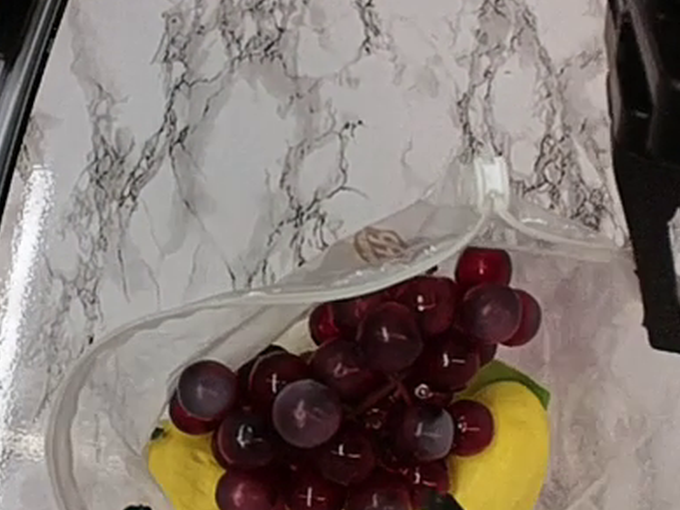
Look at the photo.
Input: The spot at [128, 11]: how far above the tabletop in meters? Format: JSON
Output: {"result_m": 0.000}
